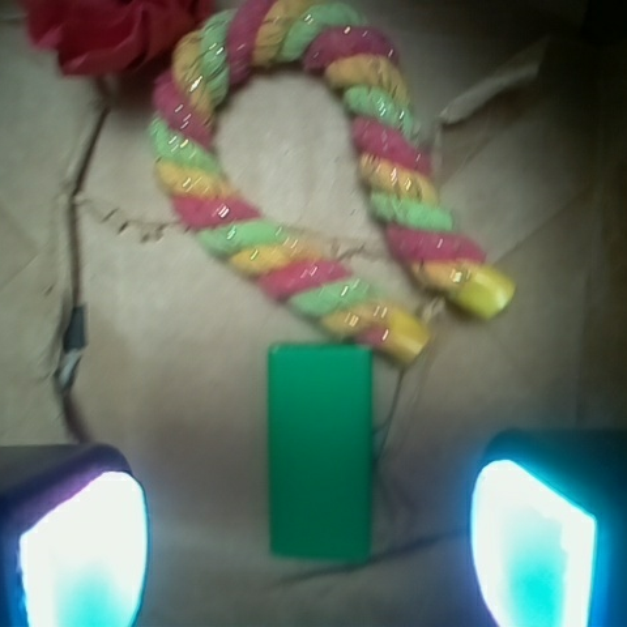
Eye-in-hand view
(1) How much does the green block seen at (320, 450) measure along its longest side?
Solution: Around 6.1 cm
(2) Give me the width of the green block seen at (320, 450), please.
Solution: Around 2.9 cm
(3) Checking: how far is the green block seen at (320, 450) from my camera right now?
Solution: Around 11.9 cm
